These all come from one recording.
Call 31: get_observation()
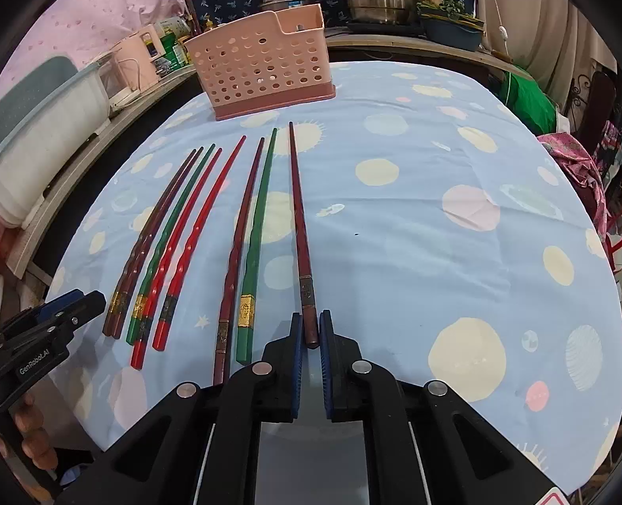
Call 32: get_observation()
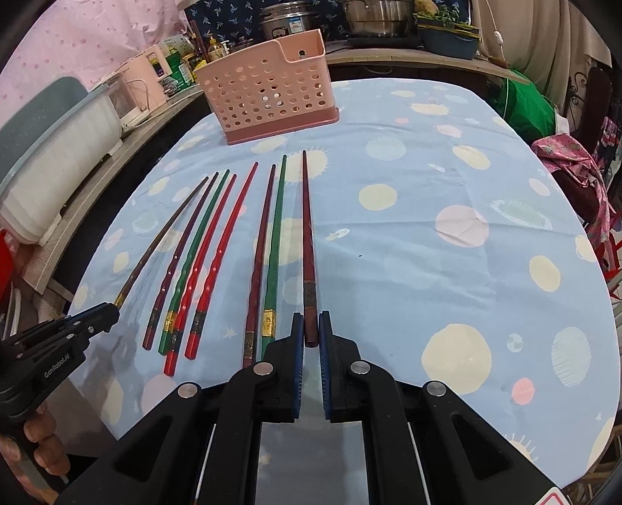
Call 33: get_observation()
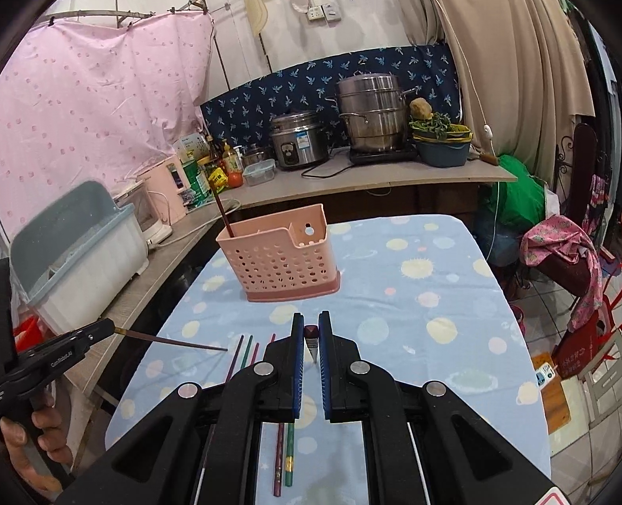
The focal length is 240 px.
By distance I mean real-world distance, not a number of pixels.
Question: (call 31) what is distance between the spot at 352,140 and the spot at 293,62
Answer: 0.158 meters

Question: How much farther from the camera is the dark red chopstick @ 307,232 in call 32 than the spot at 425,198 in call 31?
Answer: 0.043 meters

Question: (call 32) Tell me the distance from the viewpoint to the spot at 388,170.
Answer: 0.232 meters

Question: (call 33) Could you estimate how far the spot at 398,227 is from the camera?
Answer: 0.563 meters

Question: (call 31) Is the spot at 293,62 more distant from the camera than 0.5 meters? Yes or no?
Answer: no

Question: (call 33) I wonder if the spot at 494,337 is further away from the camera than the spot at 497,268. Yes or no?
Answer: no

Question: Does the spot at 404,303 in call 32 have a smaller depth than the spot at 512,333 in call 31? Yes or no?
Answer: no

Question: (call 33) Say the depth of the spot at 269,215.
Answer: 0.433 meters

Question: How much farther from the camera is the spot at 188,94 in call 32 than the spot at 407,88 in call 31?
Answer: 0.286 meters

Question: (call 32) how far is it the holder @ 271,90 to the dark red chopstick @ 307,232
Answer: 0.232 meters

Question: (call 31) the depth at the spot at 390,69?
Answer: 0.358 meters

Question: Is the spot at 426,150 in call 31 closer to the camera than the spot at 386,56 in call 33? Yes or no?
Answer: yes

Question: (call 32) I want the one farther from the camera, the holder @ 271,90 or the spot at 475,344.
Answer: the holder @ 271,90

